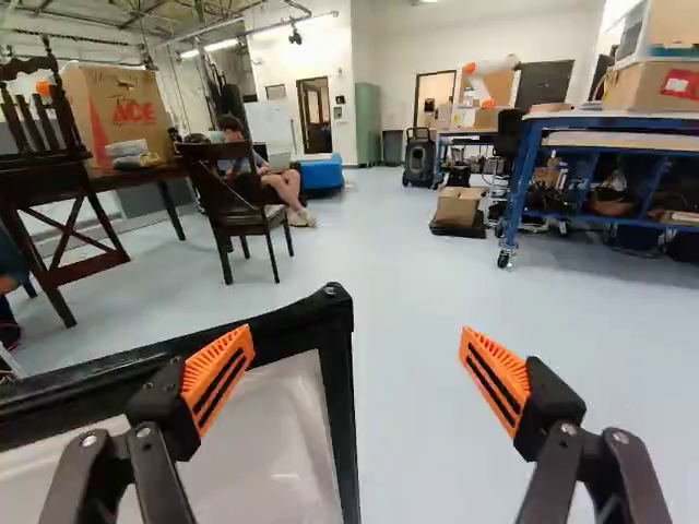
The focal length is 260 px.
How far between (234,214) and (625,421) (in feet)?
7.142

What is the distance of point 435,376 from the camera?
3.715 feet

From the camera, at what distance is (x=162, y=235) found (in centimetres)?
278.5

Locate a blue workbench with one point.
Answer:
[522, 167]

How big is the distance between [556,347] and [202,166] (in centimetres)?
209.6

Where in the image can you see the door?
(273, 436)

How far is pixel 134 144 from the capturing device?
160.4 centimetres

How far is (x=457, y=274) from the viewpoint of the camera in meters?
1.889

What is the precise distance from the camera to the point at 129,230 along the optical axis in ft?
9.690

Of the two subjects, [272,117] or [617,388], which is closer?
[617,388]

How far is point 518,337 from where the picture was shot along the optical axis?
131.0 centimetres

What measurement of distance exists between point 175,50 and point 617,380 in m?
8.910

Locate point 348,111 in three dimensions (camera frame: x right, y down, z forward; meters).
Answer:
(-0.260, -3.697, 5.938)

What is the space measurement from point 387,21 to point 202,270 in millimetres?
6876

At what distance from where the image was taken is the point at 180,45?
18.827ft

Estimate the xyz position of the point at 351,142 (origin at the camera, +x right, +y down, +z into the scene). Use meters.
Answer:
(-0.219, -3.131, 6.219)

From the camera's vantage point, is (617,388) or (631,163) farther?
(631,163)

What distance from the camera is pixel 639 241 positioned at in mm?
2045

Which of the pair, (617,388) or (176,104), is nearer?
(617,388)
